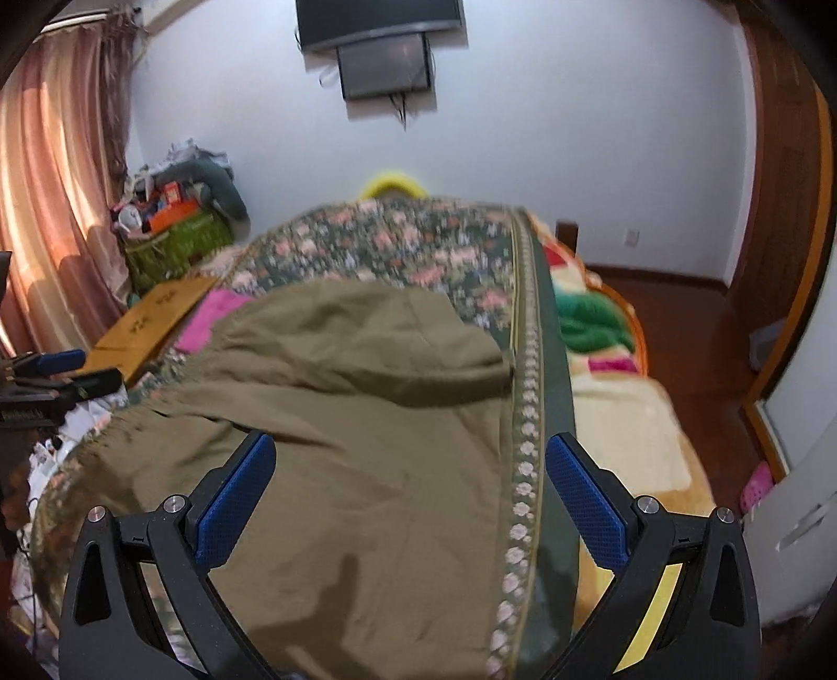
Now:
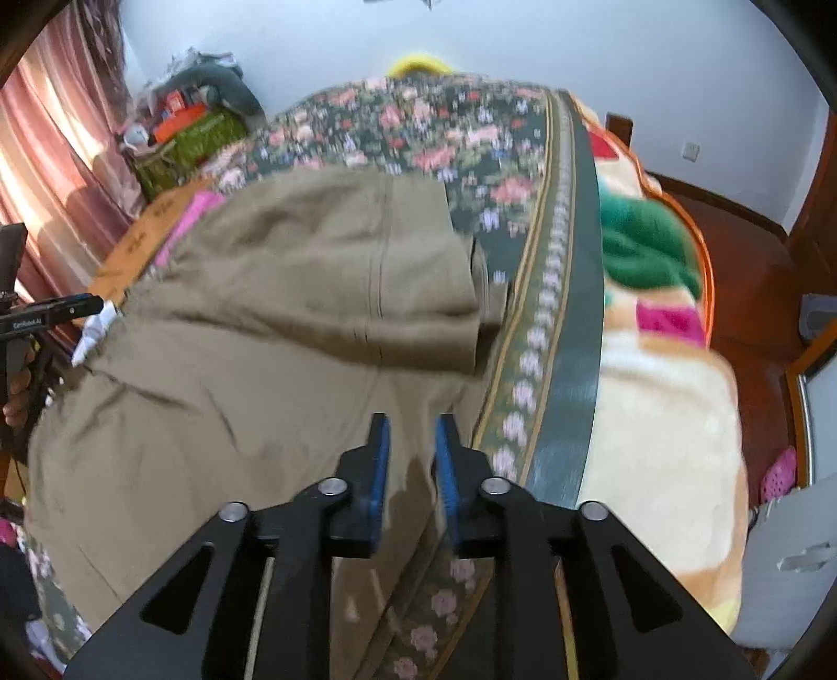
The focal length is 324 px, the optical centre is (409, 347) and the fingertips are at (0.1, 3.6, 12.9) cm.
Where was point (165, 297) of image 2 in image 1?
[237, 362]
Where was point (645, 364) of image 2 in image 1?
[598, 386]
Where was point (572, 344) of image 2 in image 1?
[552, 384]
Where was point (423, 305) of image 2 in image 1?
[470, 361]
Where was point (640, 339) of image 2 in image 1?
[592, 375]
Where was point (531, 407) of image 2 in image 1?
[536, 417]
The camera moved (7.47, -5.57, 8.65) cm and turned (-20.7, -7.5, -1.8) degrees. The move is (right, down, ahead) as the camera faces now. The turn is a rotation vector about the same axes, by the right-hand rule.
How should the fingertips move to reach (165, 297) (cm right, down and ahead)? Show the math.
In image 1: (237, 362)
Lens distortion: too large to triangulate
Depth ≈ 23.3 cm
Right of the camera ≈ -22.4 cm
Down from the camera ≈ -4.6 cm
Offset = (right, down, depth) - fingertips = (-22.4, -4.6, 23.3) - (0.1, 3.6, 12.9) = (-22.5, -8.2, 10.4) cm
Between the fingers? no
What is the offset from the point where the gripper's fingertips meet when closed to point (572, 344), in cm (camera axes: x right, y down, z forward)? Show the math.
In image 1: (552, 384)
Lens distortion: too large to triangulate
Depth ≈ 16.4 cm
Right of the camera ≈ 9.0 cm
Down from the camera ≈ -0.1 cm
Offset = (right, down, depth) - fingertips = (9.0, -0.1, 16.4) - (0.1, 3.6, 12.9) = (8.9, -3.7, 3.5) cm
Between the fingers? no
